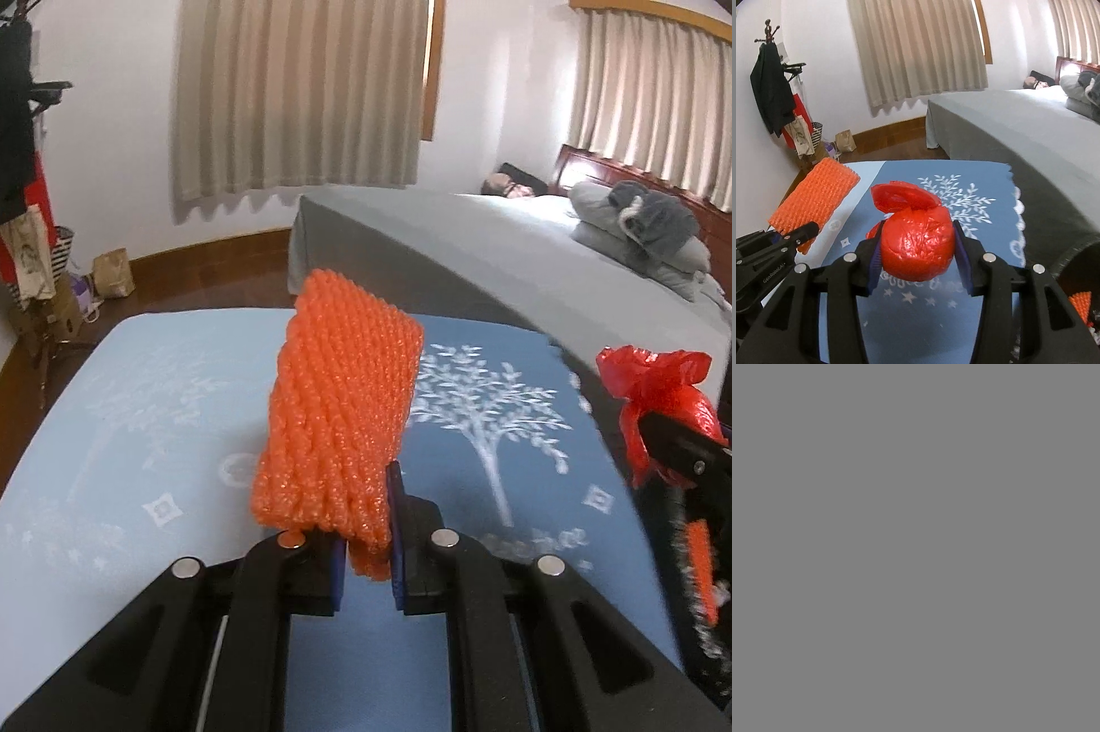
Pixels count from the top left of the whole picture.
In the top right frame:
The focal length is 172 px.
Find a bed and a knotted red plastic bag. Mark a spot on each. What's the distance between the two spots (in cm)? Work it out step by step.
Bed: pixel (1031, 123), depth ≈ 68.3 cm
Knotted red plastic bag: pixel (916, 249), depth ≈ 9.0 cm
Difference in the image plane ≈ 64.9 cm
Depth difference = 68.3 - 9.0 = 59.3 cm
Distance = √(difference in the image plane² + depth difference²) = √(64.9² + 59.3²) = 87.9 cm
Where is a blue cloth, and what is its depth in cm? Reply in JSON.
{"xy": [948, 308], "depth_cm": 17.0}
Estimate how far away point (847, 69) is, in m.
1.531
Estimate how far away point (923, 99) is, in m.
1.956
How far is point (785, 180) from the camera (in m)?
1.234
